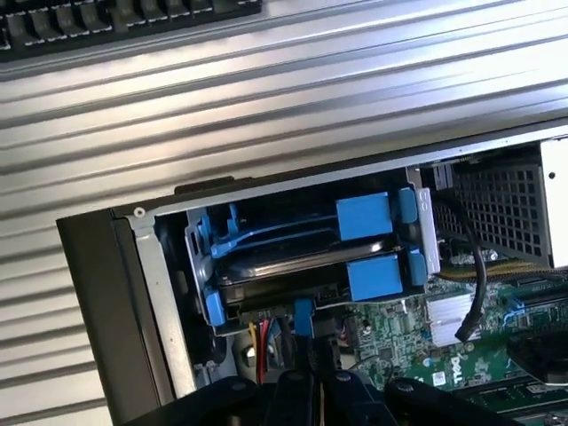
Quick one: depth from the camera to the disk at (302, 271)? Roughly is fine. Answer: 0.18m.
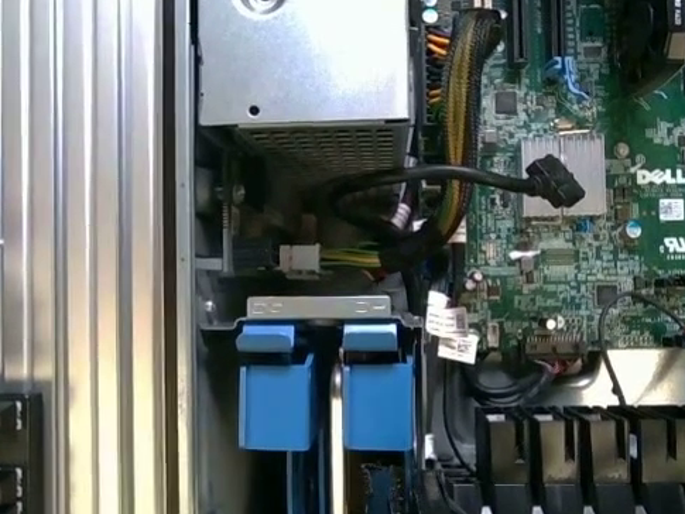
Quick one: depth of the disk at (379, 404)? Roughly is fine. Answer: 0.17m.
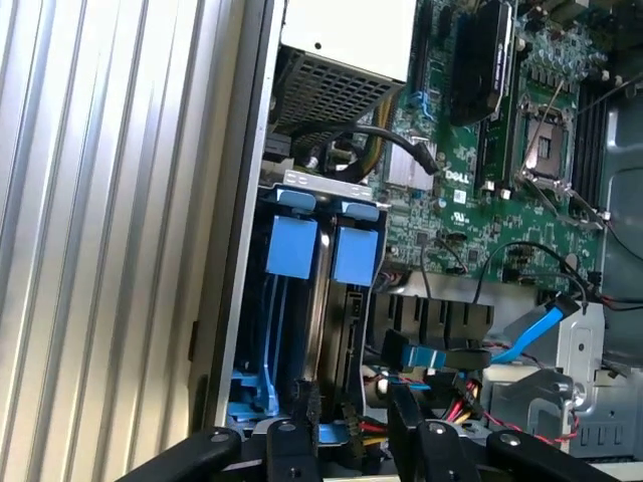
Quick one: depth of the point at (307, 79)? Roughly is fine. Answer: 0.20m.
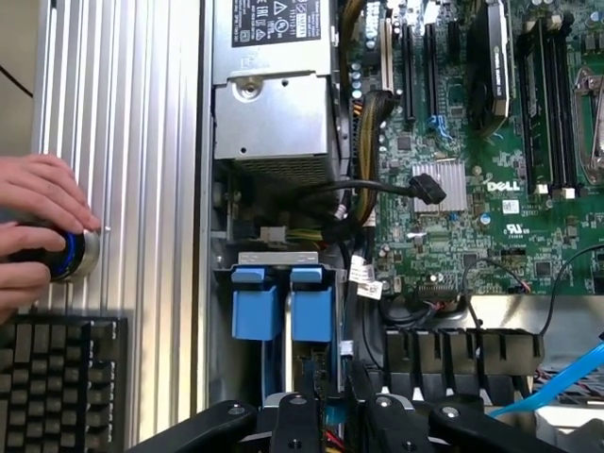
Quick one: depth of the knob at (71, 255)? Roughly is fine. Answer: 0.37m.
